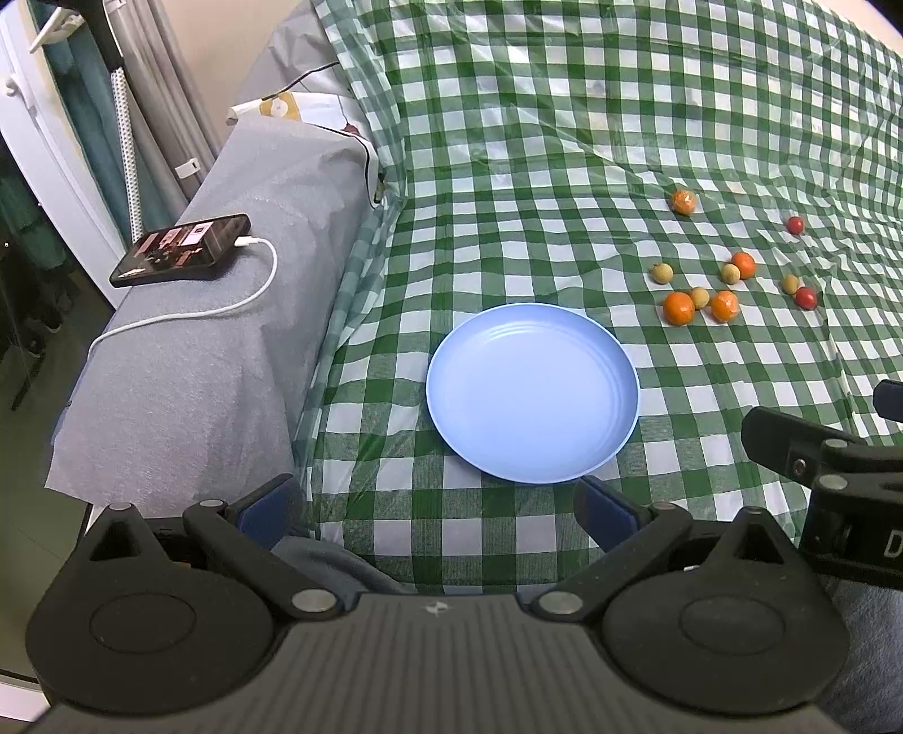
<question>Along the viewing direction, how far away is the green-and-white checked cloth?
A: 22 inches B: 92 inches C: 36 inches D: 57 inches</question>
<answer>A</answer>
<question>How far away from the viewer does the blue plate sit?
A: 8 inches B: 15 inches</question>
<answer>B</answer>
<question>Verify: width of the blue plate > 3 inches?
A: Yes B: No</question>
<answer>A</answer>
